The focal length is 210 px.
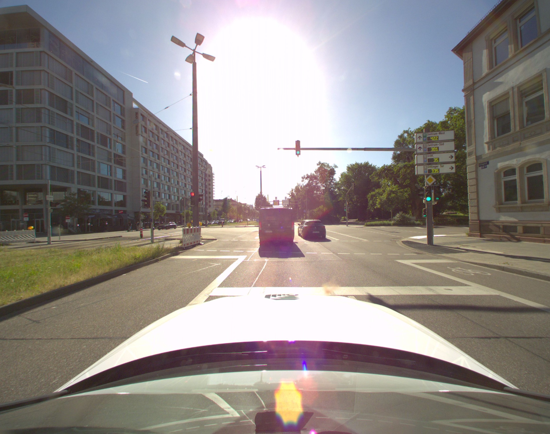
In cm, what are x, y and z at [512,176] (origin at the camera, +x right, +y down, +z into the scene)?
(1225, -204, 1078)

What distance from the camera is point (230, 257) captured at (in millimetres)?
8360

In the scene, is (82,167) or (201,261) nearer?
(201,261)

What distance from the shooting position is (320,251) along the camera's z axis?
9651 millimetres

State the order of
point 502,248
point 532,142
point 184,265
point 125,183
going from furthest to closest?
point 125,183 > point 532,142 > point 502,248 > point 184,265

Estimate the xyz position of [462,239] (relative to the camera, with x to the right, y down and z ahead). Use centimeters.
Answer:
(1053, 135, 1183)

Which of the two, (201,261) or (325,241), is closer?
(201,261)

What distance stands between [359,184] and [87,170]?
214 feet

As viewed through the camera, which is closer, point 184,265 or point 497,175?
point 184,265

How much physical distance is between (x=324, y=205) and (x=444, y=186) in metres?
24.9

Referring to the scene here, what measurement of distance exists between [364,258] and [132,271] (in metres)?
7.93

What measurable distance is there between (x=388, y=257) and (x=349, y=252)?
1697 millimetres

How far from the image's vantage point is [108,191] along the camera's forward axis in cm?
4569

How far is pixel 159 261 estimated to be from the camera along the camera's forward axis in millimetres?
7683

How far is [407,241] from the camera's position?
12.5 meters

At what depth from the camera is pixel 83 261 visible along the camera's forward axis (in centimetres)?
623

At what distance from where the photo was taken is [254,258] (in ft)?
26.7

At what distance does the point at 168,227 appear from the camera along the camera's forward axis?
39387 millimetres

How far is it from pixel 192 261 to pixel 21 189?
5374 cm

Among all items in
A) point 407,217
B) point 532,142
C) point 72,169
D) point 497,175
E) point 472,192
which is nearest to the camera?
point 532,142

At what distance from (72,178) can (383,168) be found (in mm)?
57649

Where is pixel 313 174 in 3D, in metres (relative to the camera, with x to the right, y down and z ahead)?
(11.48, -13.43, 67.33)

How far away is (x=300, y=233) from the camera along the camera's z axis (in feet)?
58.2
